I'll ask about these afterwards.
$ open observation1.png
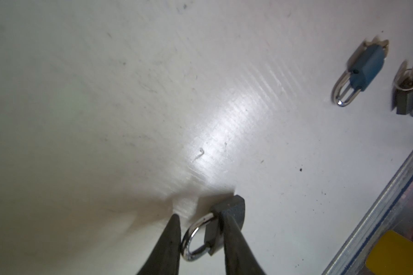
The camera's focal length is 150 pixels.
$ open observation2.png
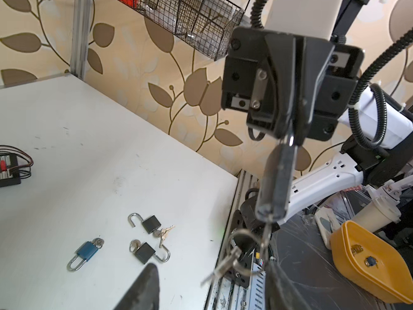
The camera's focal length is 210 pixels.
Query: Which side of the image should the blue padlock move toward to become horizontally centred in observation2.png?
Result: right
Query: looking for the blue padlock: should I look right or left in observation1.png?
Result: right
